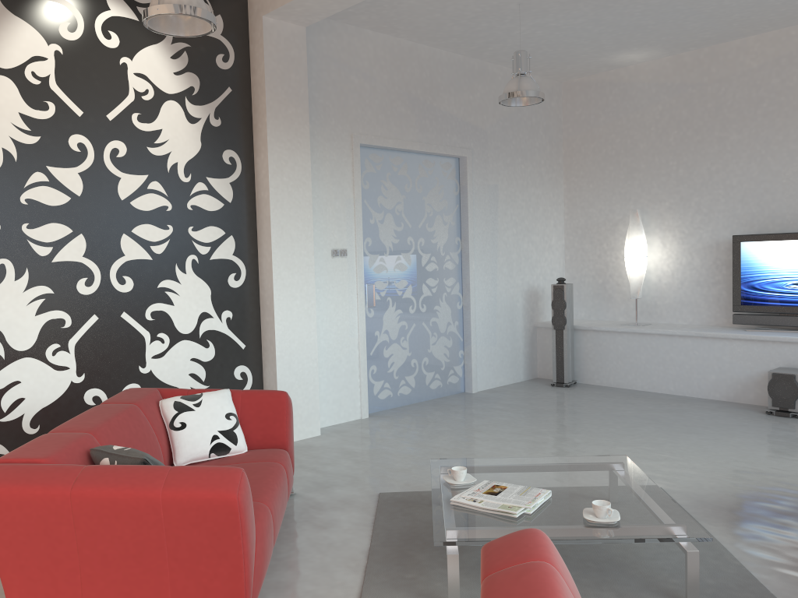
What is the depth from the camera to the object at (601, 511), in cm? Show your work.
Opposite edges: (582, 513), (619, 513)
Actual size parallel to the image plane ≈ 15.7 cm
Size in pixels = 619 - 582 = 37 px
Focal length ≈ 690 px
Depth = focal length × actual size / size in pixels = 690 × 15.7 / 37 = 292.8 cm
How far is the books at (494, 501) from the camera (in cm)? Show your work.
Opposite edges: (450, 501), (551, 491)
Actual size parallel to the image plane ≈ 46.8 cm
Size in pixels = √((551 - 450)² + (501 - 491)²) = 101 px
Depth = focal length × actual size / size in pixels = 690 × 46.8 / 101 = 319.7 cm
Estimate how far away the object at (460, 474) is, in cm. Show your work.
Opposite edges: (443, 479), (476, 479)
Actual size parallel to the image plane ≈ 16.9 cm
Size in pixels = 476 - 443 = 33 px
Depth = focal length × actual size / size in pixels = 690 × 16.9 / 33 = 353.4 cm
